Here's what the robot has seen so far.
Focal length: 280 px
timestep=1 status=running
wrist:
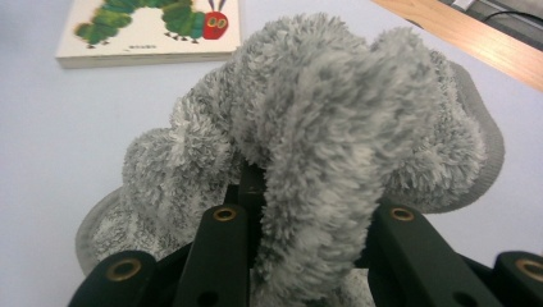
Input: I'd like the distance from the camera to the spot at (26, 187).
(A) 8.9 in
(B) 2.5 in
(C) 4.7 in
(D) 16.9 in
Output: A
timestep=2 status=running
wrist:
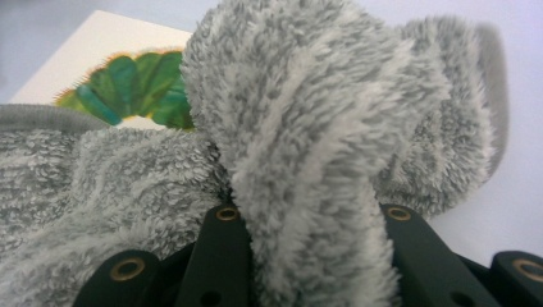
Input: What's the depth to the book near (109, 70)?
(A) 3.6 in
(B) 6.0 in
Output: B
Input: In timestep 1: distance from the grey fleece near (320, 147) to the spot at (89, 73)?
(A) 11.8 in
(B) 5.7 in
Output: A
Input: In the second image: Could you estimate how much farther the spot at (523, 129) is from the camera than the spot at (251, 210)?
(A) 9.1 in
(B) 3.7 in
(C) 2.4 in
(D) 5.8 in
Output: C
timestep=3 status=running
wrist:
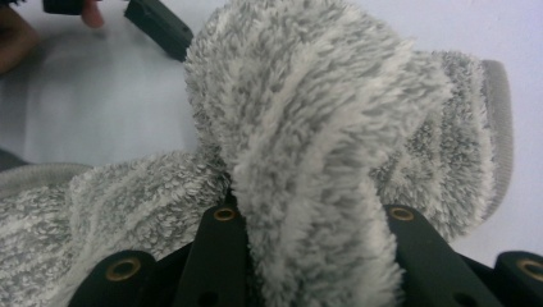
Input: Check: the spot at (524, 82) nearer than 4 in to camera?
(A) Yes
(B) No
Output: B
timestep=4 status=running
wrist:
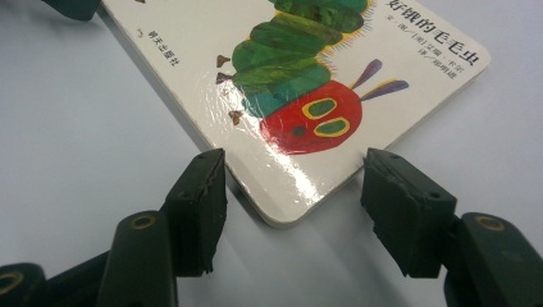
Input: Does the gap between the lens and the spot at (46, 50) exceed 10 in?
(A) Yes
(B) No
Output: B
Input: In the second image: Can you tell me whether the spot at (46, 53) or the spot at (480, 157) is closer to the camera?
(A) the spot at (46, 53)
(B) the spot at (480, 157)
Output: B
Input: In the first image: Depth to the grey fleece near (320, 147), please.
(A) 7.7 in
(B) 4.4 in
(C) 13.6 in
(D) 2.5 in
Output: D
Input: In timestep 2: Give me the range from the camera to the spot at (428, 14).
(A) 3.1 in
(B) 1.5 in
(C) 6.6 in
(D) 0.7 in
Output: C
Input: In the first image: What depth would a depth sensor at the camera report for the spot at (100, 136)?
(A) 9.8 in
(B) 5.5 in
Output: A
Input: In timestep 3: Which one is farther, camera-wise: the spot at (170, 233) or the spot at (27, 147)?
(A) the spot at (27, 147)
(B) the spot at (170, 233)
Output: A
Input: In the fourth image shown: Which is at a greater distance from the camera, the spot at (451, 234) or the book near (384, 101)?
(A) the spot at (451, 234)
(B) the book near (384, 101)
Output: B
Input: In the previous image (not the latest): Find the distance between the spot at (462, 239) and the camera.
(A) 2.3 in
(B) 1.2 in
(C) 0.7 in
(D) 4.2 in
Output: D
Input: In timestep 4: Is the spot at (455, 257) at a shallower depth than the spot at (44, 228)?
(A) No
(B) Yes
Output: B
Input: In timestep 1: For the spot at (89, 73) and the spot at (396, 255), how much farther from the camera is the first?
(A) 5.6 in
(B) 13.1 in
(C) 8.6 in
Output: C
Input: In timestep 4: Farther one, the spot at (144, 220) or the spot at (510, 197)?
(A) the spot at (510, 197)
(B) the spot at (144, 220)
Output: A
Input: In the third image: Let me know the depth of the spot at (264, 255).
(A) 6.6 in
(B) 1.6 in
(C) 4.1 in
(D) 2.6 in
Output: D
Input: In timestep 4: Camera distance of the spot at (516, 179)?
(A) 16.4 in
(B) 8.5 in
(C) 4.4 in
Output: C
